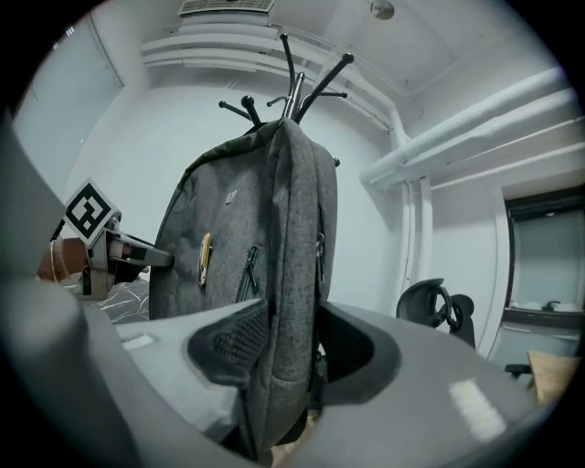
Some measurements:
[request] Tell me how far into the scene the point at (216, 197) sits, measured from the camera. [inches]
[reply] around 7.6 in
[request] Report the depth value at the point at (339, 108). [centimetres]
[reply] around 126.7 cm
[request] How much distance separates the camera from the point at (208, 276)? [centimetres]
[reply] around 15.2 cm
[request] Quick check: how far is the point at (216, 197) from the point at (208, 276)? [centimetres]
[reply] around 11.7 cm
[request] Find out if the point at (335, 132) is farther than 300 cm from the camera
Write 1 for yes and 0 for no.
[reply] 0
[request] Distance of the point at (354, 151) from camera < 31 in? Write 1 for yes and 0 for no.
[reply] 0
